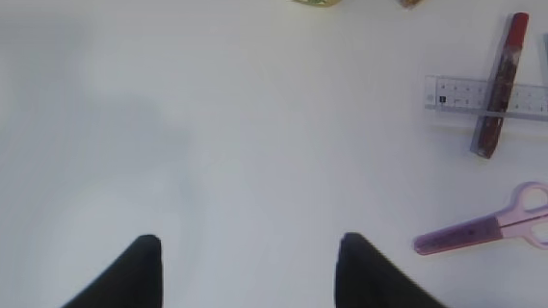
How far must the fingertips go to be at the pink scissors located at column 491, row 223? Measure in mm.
About 335 mm.
